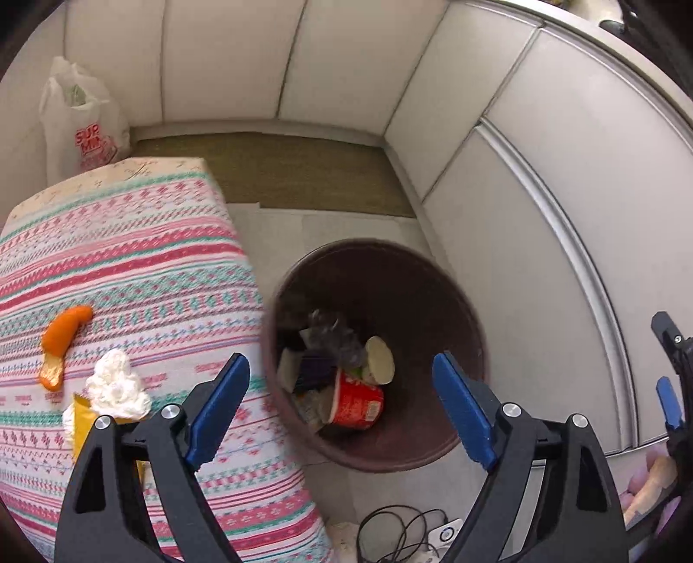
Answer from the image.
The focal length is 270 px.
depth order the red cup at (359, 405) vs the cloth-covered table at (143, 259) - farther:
red cup
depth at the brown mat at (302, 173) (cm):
79
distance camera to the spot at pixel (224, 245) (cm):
30
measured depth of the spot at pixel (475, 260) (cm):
56
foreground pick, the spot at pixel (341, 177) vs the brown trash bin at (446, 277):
brown trash bin at (446, 277)
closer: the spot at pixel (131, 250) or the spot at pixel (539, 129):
spot at pixel (131, 250)
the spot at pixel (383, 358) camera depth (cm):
47
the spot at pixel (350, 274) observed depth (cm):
35
